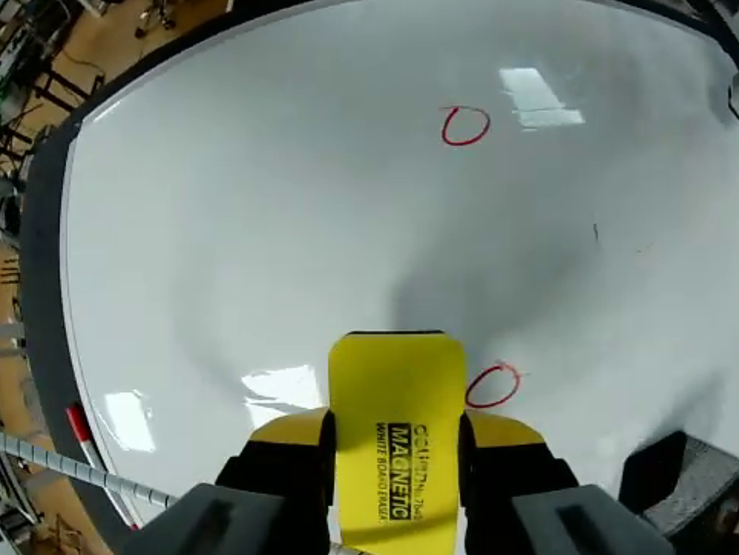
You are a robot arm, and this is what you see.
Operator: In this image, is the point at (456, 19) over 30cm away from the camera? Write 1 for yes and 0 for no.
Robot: 0
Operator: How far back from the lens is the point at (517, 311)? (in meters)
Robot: 0.171m
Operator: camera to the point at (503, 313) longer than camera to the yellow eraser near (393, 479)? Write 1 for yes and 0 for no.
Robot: 1
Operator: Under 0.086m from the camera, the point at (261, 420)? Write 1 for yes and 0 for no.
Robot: 0
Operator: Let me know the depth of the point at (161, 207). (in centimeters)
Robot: 19.9cm
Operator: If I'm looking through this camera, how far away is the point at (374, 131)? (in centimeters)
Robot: 18.5cm
